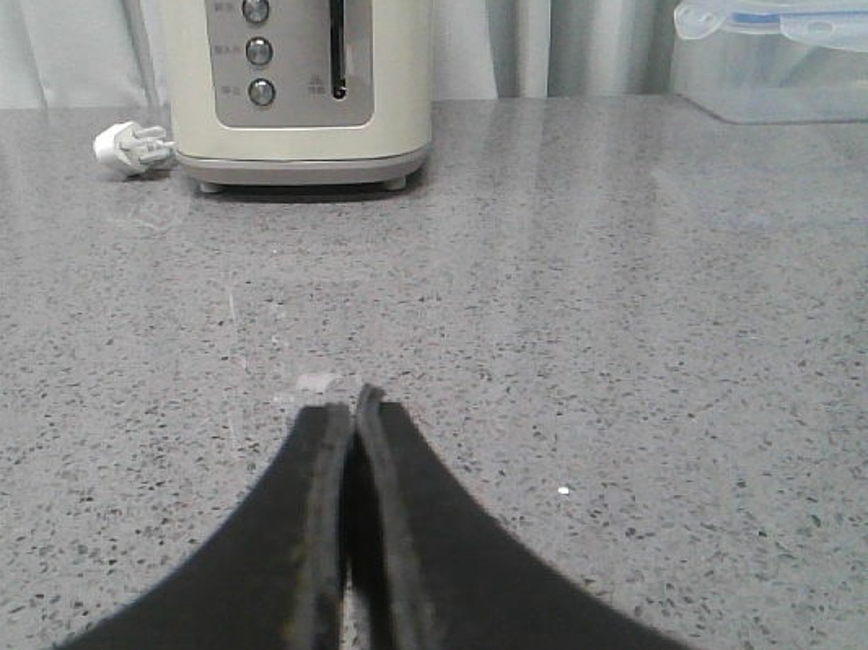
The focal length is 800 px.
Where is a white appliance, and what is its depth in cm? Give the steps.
Location: (300, 15)
Edges: (168, 53), (430, 53)
Span in pixels = 430 − 168 = 262 px
True span ≈ 13.8 cm
Distance from the camera = focal length × true span / span in pixels = 800 × 13.8 / 262 = 42.1 cm
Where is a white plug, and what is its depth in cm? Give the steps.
Location: (129, 149)
Edges: (120, 124), (146, 170)
Span in pixels = √((146 − 120)² + (170 − 124)²) = 53 px
True span ≈ 3.1 cm
Distance from the camera = focal length × true span / span in pixels = 800 × 3.1 / 53 = 46.8 cm
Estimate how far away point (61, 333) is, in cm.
31.7
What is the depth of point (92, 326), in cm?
32.2
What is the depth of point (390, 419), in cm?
11.4
